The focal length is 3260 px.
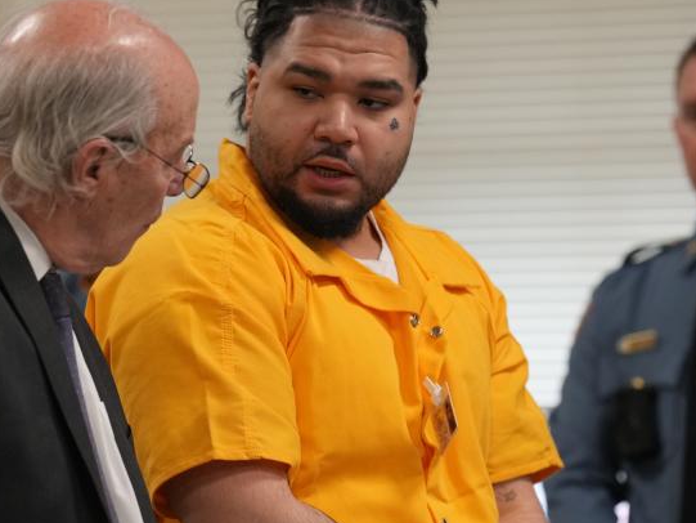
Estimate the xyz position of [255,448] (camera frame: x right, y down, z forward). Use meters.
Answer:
(-0.10, 0.19, 3.35)

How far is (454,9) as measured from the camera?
7.42 m

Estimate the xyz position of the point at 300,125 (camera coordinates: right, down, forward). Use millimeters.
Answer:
(-54, -153, 3678)

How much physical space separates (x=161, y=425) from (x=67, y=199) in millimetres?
421

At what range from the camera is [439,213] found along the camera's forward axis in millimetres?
7434

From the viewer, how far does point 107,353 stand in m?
3.56

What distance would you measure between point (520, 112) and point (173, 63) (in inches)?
167

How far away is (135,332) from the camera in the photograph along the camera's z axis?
3470mm

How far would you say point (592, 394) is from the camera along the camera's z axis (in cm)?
634

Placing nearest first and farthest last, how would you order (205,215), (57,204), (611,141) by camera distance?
1. (57,204)
2. (205,215)
3. (611,141)

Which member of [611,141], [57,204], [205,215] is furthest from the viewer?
[611,141]

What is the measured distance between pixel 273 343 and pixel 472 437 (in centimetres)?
41

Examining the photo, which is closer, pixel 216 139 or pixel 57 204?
pixel 57 204

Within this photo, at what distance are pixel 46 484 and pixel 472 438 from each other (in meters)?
1.04

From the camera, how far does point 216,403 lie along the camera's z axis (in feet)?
11.1

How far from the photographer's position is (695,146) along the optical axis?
20.9 feet

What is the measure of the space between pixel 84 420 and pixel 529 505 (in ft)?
3.97

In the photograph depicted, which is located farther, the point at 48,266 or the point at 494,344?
the point at 494,344

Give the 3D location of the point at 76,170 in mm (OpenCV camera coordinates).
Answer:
(-253, -85, 3042)

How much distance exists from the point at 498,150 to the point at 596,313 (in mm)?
977

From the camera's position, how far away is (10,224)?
3.05 meters

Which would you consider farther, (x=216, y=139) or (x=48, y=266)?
(x=216, y=139)

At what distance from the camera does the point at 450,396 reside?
3.75 m
